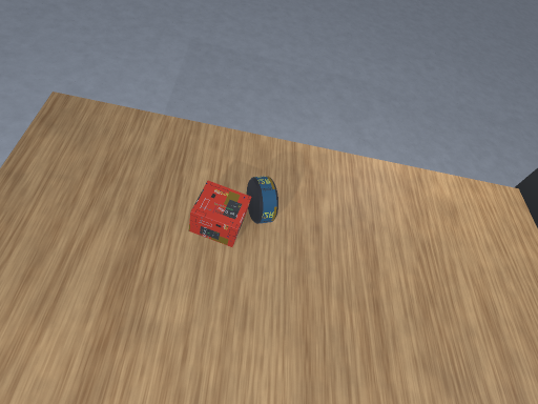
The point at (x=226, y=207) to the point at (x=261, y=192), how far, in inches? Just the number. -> 2.5
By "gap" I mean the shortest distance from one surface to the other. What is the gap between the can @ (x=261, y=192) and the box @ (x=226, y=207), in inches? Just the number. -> 0.3
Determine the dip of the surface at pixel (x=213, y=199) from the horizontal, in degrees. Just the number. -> 0
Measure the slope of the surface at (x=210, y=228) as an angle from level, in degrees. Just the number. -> 90
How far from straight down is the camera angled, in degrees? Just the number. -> 39
